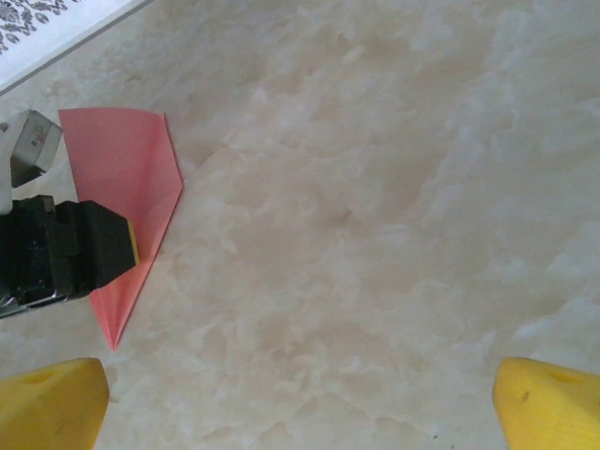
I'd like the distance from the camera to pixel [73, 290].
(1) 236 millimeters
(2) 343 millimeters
1

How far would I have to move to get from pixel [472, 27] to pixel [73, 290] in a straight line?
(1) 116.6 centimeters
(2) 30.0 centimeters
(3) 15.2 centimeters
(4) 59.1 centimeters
2

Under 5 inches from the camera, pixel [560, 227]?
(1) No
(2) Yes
1

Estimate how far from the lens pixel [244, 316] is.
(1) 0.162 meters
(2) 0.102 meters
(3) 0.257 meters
3

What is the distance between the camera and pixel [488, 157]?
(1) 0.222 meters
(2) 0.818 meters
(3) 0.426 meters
1

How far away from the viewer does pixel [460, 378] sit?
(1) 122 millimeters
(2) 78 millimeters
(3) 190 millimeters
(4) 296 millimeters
3

